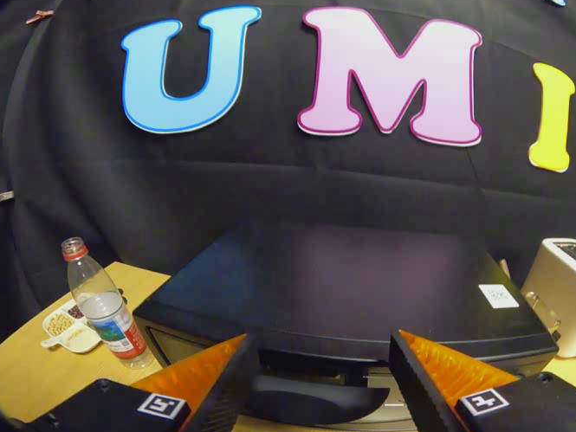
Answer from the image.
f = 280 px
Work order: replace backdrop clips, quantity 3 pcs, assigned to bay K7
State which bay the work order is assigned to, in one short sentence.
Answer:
The work order is assigned to bay K7.
What's the camera's distance to the surface at [386, 8]?
Answer:
37 cm
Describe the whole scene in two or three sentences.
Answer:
A large black appliance sits on a light wooden table, with a plastic bottle and a small white divided dish to its left and part of a beige appliance to its right. Behind them hangs a black cloth decorated with colourful letters. Two gripper fingers with orange surfaces and square black-and-white markers reach in from the bottom.
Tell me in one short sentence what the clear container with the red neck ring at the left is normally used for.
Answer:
It is a bottle, normally used for holding drinks.
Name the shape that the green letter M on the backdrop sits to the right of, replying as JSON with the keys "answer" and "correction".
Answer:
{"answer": "the letter U", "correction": "The letter M is pink, not green."}
Is the surface at [148, 205] nearer the camera than the surface at [402, 203] is?
Answer:
No
Which object, the surface at [190, 241] or the oven located at [336, 286], has more distance to the camera?
Answer:
The surface at [190, 241]
What's the camera's distance to the surface at [333, 289]?
Answer:
23 cm
